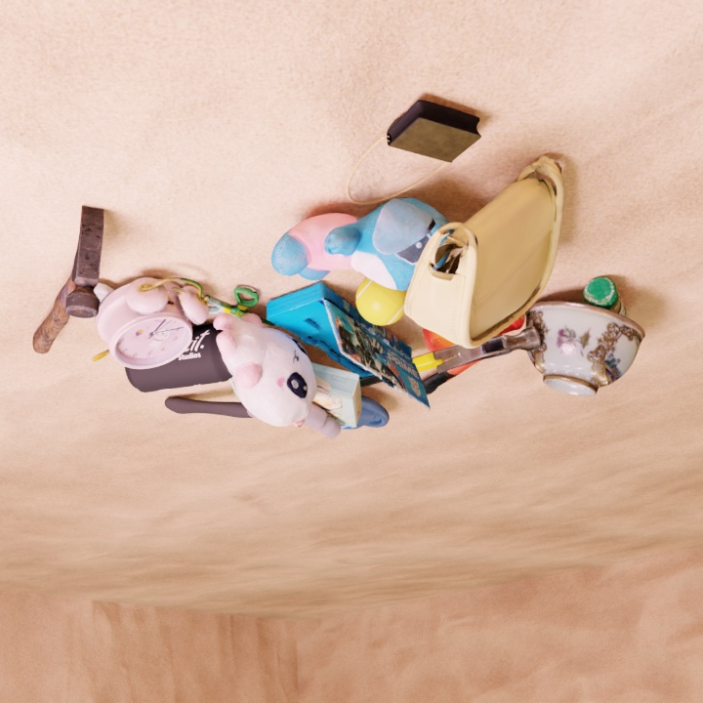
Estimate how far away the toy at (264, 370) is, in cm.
116.0
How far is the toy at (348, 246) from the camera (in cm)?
98.4
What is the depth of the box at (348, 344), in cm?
120.7
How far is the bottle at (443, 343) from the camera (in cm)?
121.1
